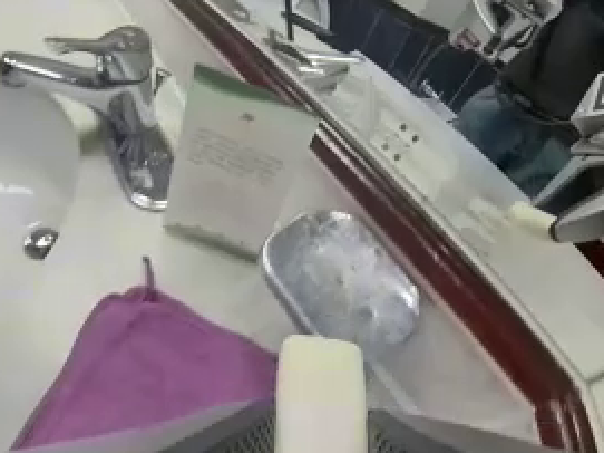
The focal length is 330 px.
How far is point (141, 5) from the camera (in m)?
0.478
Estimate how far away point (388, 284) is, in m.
0.219
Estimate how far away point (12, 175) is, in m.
0.369
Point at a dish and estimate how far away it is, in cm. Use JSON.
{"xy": [339, 277], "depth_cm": 21.3}
